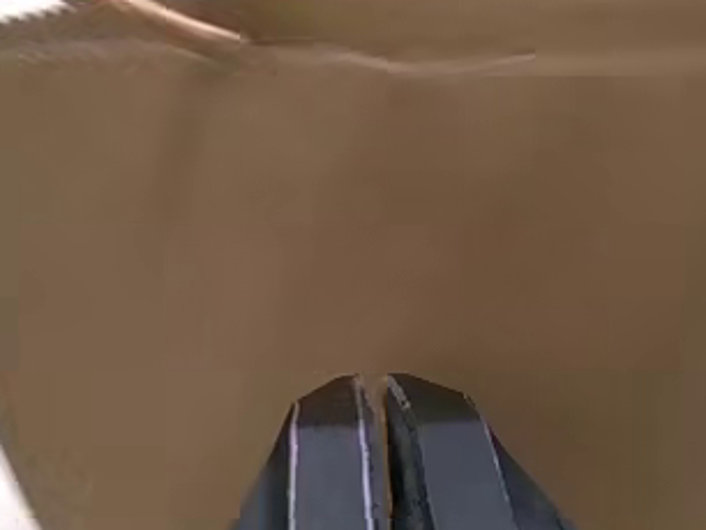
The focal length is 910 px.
Q1. Quick one: pixel (319,485) or pixel (86,107), which is farther out from the camera?
A1. pixel (86,107)

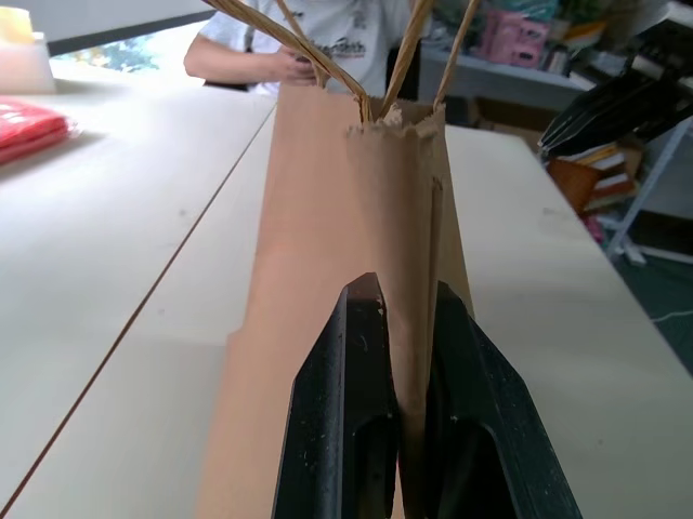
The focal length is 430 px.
Q2. Quick one: pixel (25,187) or pixel (103,331), which is farther out from the camera?
A2. pixel (25,187)

